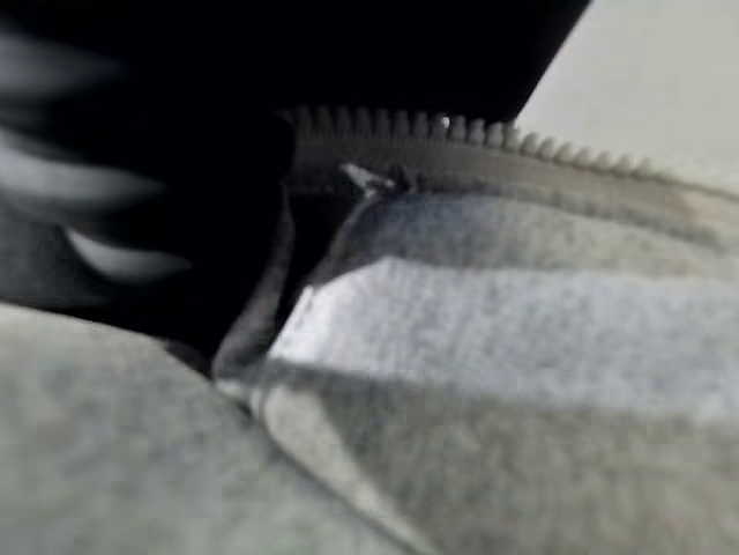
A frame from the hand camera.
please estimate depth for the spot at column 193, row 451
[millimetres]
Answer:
65
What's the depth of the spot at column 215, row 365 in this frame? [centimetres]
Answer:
8.0
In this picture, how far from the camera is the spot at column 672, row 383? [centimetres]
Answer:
7.3
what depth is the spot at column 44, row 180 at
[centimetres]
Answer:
9.4
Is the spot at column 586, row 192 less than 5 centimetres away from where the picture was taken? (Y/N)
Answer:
N.
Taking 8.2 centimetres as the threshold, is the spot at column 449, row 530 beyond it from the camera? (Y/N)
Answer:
N.
